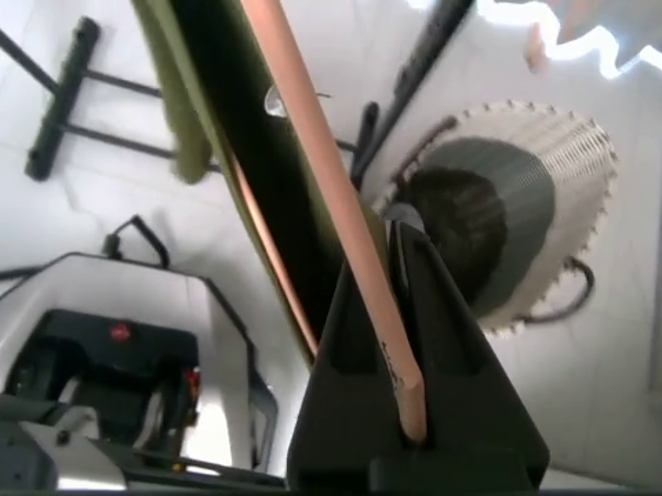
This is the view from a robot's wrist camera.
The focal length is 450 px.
How far into the scene is pixel (651,385), counting from the camera? I need it in millimetres. -> Somewhere near 1156 mm.
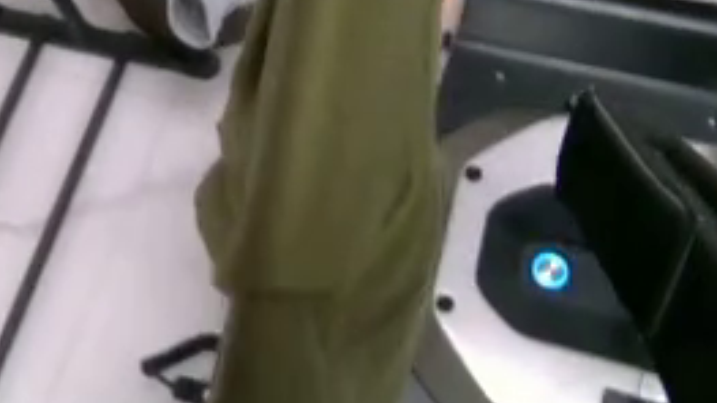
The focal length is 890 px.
How far into the scene is pixel (516,300), counting from the camera? I need it in millimetres. -> Somewhere near 414 mm.
